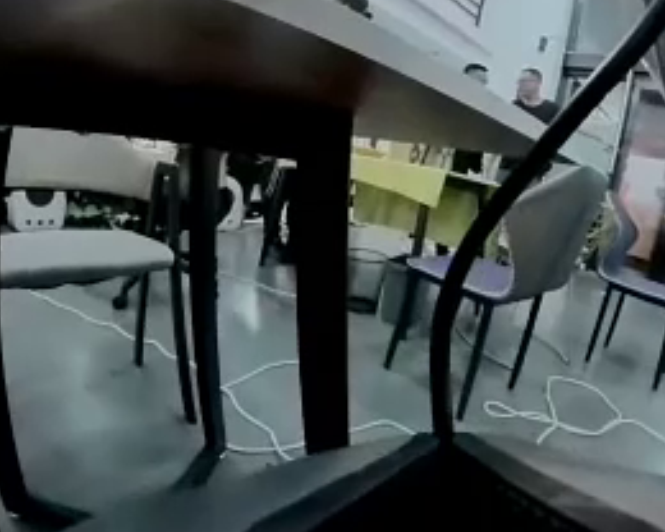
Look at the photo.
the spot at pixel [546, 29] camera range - 151 in
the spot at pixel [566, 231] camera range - 36 in
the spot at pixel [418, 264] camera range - 47 in
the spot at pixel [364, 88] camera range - 8 in
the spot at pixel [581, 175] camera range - 32 in
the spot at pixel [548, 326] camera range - 75 in
